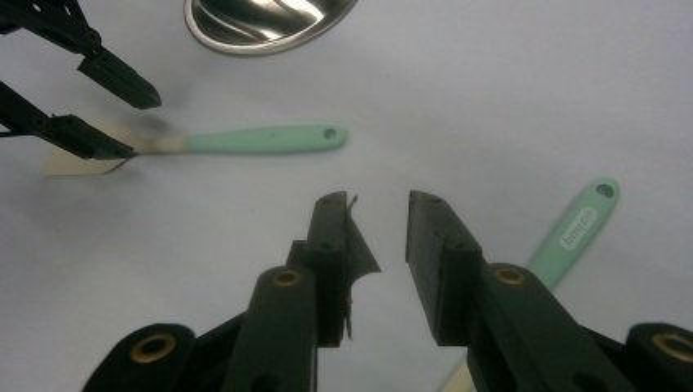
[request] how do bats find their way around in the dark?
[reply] most bats use echolocation, making calls and listening for the echoes.
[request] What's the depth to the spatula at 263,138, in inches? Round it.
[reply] Roughly 9 inches.
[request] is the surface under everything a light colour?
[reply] yes, it's pale grey-white
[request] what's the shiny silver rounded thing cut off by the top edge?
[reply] a metal bowl or dish
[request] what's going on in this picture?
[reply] black robot grippers are over a pale surface with two mint green-handled tools and a shiny metal dish at the top edge.
